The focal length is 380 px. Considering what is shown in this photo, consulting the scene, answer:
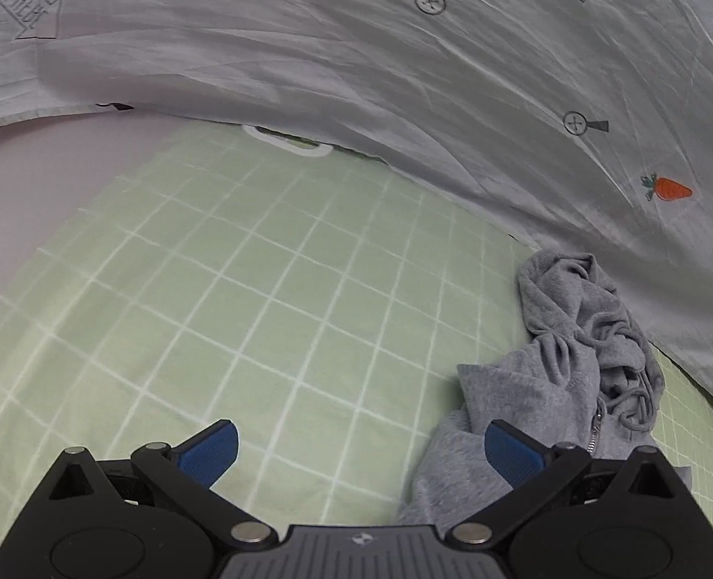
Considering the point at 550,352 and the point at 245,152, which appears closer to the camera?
the point at 550,352

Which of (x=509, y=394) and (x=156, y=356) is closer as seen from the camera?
(x=156, y=356)

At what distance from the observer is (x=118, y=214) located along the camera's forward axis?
0.773 feet

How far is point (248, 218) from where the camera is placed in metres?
0.28

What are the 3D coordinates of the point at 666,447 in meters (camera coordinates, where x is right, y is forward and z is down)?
(0.368, 0.300, 0.171)

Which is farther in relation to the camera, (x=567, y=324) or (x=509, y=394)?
(x=567, y=324)

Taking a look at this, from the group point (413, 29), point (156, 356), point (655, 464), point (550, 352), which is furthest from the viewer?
point (413, 29)

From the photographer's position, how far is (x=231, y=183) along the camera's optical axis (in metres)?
0.29

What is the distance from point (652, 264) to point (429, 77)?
35.2cm

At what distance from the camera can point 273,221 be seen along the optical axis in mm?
281

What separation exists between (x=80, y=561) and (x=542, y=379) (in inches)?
10.28

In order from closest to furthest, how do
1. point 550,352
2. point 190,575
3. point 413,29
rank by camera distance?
1. point 190,575
2. point 550,352
3. point 413,29

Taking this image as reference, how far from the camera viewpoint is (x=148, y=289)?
0.21m

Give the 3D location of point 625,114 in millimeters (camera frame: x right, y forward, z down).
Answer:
(272, 283, -192)

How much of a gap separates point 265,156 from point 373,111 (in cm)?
11.9

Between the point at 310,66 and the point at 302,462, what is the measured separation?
0.34 m

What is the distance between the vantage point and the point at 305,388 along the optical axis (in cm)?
20.8

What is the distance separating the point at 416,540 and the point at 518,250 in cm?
38.6

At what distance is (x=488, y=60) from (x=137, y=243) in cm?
34.0

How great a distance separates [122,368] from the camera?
175 millimetres

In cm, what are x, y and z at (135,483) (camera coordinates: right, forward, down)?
(-5.8, 7.5, 4.8)

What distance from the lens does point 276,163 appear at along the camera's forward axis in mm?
329

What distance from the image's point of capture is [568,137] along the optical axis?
0.33m
